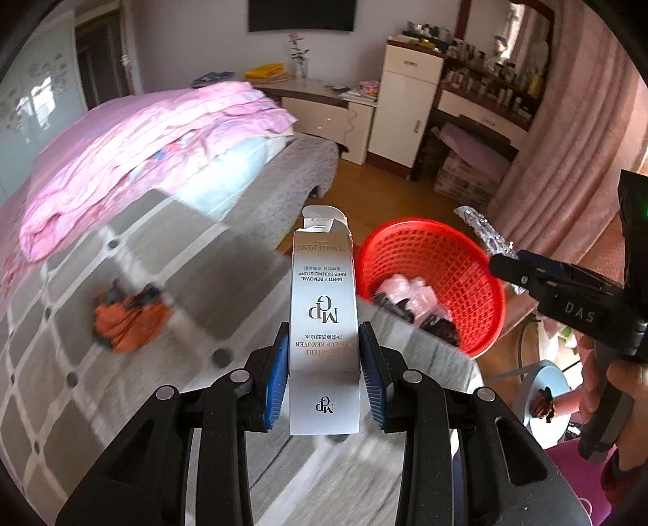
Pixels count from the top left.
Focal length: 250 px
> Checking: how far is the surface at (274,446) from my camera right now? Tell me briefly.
Depth: 5.2 in.
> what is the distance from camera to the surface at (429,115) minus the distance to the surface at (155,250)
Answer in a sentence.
The surface at (429,115) sits 31.5 in further back.
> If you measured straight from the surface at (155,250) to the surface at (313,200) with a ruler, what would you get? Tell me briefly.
Close to 39.4 in.
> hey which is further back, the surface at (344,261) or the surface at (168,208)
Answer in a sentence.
The surface at (168,208) is the farther one.
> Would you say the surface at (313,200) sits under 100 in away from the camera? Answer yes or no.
yes
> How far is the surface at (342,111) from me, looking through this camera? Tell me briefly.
Depth: 47.6 in.
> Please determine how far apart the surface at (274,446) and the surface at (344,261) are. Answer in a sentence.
I'd say 5.0 in.
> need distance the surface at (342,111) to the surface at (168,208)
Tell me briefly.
50.9 in
